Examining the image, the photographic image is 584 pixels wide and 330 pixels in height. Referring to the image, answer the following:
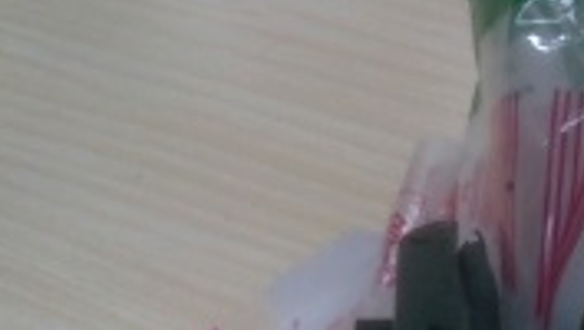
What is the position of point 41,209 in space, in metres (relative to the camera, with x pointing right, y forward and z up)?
(-0.085, 0.269, -0.016)

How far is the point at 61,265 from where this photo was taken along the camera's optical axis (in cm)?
24.9

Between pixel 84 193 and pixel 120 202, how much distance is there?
1.6 centimetres

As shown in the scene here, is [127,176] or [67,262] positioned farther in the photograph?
[127,176]

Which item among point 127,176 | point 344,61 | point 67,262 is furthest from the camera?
point 344,61

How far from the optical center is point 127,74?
32.1 centimetres

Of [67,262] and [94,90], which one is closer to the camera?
[67,262]

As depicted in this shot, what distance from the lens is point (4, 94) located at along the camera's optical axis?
324 mm

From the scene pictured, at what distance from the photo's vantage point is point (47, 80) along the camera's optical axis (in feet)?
1.070

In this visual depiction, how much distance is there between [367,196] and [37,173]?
0.405ft

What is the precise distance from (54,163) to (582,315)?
24.2cm

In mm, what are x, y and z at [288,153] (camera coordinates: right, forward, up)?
(0, 269, 4)

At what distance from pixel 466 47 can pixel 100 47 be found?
0.523 feet

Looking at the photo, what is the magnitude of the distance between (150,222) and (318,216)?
0.058 meters

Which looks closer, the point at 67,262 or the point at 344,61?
the point at 67,262

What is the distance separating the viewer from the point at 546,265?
78 millimetres

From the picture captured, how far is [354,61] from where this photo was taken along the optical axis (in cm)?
30.4

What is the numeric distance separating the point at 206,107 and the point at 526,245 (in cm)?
22.7

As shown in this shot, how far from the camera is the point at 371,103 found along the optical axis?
0.283 metres

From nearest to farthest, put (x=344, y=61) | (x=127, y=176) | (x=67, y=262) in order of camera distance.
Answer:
(x=67, y=262) < (x=127, y=176) < (x=344, y=61)

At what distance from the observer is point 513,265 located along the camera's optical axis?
8.1 centimetres

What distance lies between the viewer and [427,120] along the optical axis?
0.272 meters

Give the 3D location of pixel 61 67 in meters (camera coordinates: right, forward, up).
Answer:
(-0.095, 0.331, 0.040)
